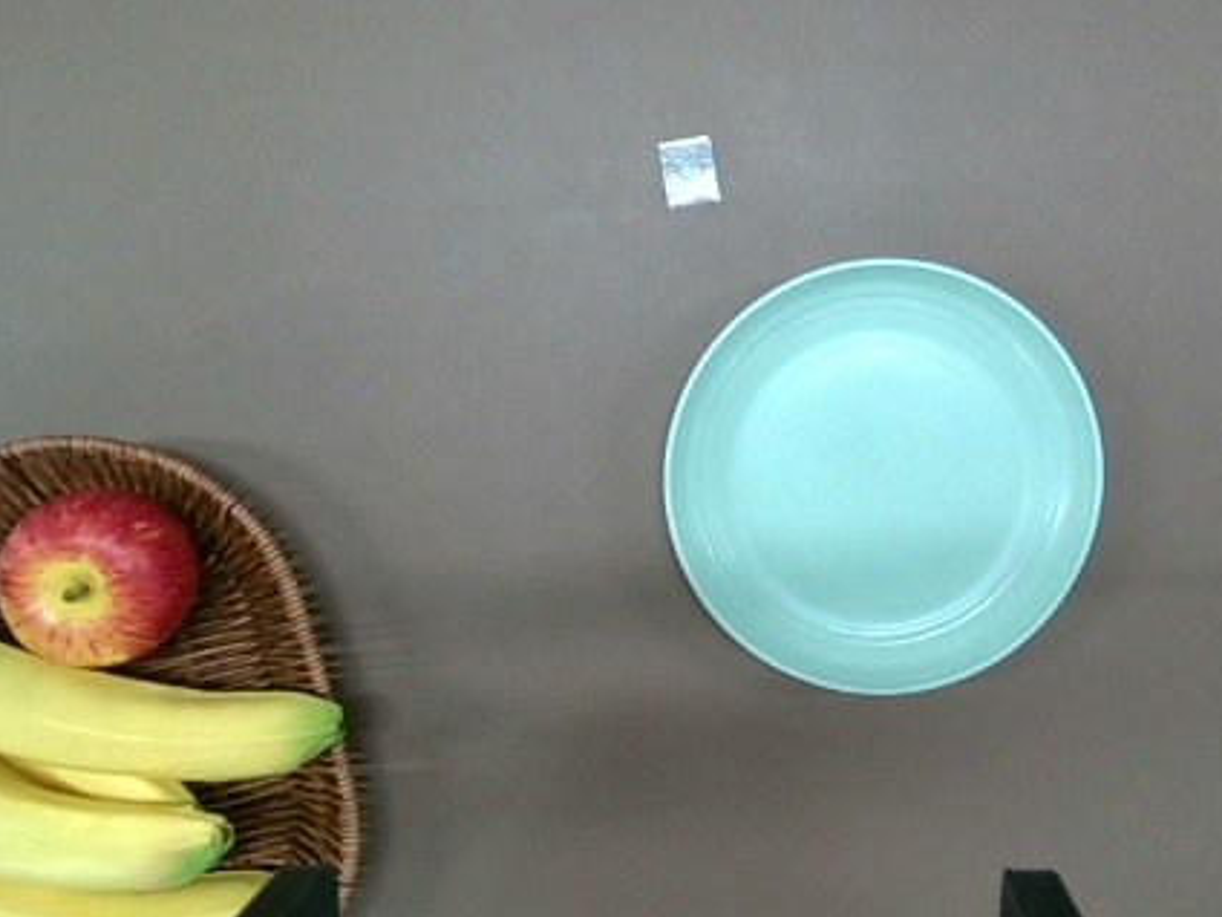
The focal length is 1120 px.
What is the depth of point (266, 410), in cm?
51.3
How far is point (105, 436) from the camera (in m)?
0.513
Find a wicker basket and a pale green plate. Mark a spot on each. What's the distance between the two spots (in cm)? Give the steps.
Wicker basket: pixel (252, 630), depth ≈ 51.0 cm
Pale green plate: pixel (886, 480), depth ≈ 51.9 cm
Offset across the image ≈ 29.9 cm
Depth offset = 51.9 - 51.0 = 0.9 cm
Straight-line distance = sqrt(offset across the image^2 + depth offset^2) = sqrt(29.9^2 + 0.9^2) = 29.9 cm
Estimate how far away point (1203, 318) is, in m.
0.518
